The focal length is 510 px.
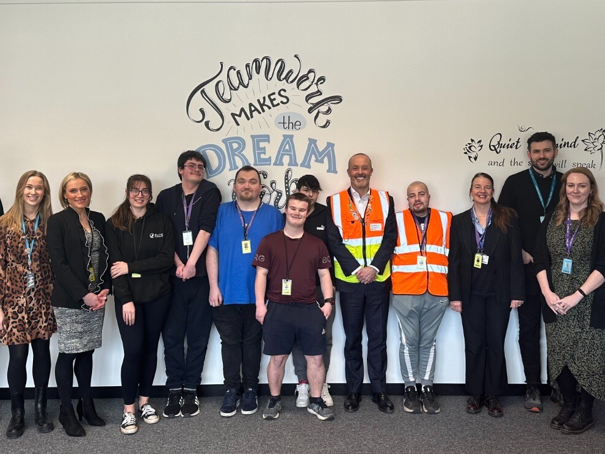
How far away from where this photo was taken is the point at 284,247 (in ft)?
11.2

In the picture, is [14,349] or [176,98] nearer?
[14,349]

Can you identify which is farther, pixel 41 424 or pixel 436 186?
pixel 436 186

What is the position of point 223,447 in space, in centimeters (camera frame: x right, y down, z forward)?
(-48, 134, 307)

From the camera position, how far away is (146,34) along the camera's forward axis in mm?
3967

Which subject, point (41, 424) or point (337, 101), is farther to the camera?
point (337, 101)

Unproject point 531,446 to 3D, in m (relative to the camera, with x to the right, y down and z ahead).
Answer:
(1.39, 1.33, 3.06)

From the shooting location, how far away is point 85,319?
3.21 meters

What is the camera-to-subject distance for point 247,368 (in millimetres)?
3695

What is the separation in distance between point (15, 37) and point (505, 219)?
3954 mm

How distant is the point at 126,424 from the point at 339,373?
1616mm

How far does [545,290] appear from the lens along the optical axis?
3296 mm

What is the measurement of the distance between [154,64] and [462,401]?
352cm

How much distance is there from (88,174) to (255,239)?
1.48m

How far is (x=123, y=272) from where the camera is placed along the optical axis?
328 cm

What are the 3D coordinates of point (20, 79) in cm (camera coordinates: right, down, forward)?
(-221, -116, 396)

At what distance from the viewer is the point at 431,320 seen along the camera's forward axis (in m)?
3.69

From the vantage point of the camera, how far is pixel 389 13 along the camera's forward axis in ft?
13.1

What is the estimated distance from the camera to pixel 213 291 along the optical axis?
358 centimetres

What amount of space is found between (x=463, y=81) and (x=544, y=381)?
242 centimetres

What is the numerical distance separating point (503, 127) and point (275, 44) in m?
1.92
